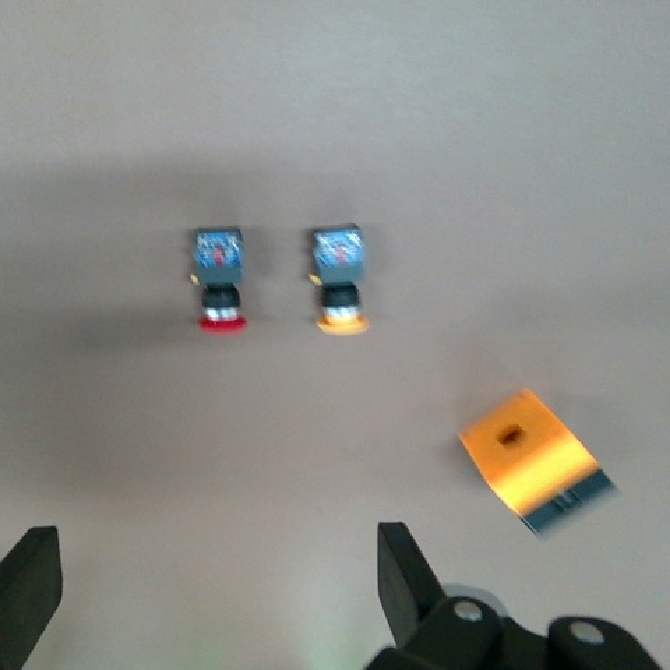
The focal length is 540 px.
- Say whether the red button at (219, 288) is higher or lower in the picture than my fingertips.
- In the picture, the red button at (219, 288) appears higher than the fingertips.
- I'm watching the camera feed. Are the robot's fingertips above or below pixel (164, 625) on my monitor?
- In the picture, the robot's fingertips are above pixel (164, 625).
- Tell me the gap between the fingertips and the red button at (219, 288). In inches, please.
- Looks like 10.3 inches.
